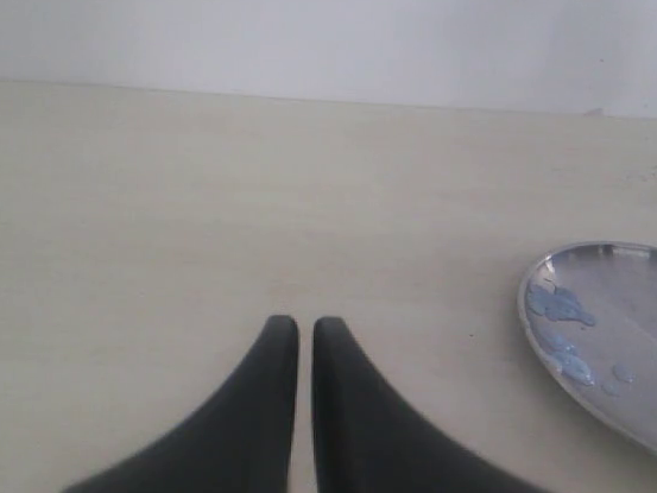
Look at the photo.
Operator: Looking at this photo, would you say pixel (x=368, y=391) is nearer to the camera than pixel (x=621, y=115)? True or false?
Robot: true
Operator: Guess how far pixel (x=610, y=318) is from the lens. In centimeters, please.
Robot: 38.1
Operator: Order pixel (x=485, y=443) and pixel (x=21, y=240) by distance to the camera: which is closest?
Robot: pixel (x=485, y=443)
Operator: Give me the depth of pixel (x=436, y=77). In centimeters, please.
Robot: 66.4
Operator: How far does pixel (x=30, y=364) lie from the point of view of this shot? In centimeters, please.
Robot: 34.0
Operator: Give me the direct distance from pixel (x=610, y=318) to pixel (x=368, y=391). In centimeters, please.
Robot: 34.1
